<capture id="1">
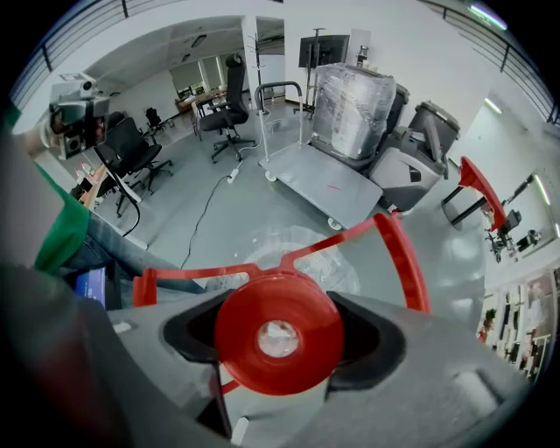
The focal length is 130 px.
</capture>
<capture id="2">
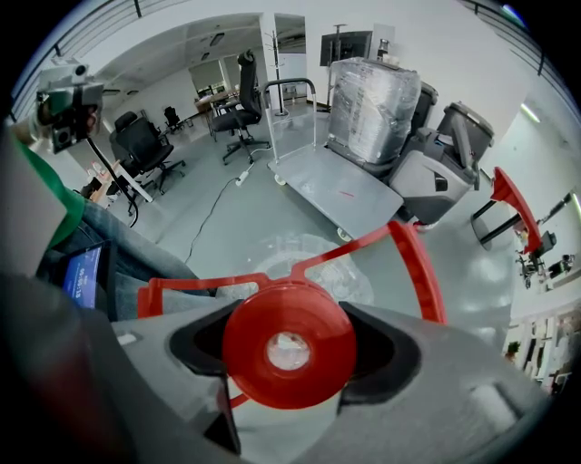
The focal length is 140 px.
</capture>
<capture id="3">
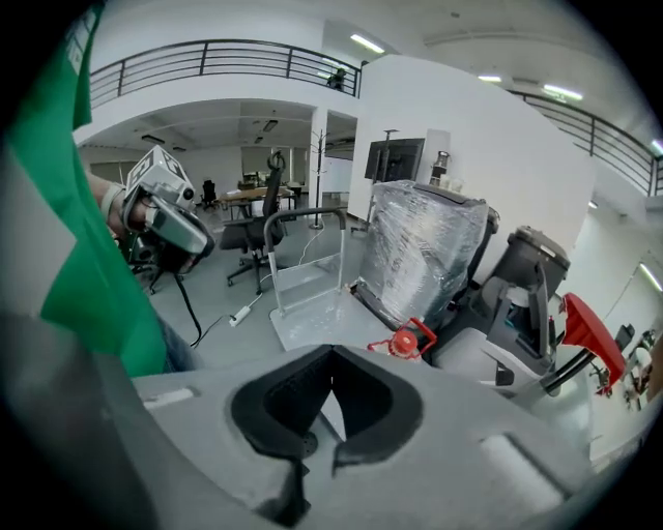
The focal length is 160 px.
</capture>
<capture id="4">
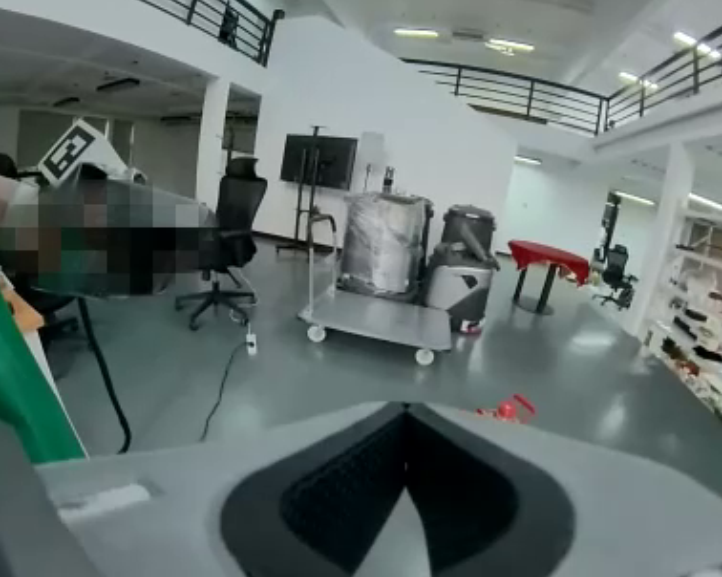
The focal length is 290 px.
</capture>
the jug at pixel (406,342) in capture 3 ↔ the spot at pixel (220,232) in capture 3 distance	11.0 feet.
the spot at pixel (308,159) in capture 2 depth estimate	3.9 feet.
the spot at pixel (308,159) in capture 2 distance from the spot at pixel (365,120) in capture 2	2.0 feet.
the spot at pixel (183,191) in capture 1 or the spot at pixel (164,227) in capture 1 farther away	The spot at pixel (183,191) in capture 1.
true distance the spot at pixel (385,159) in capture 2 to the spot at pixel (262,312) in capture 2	4.9 feet.
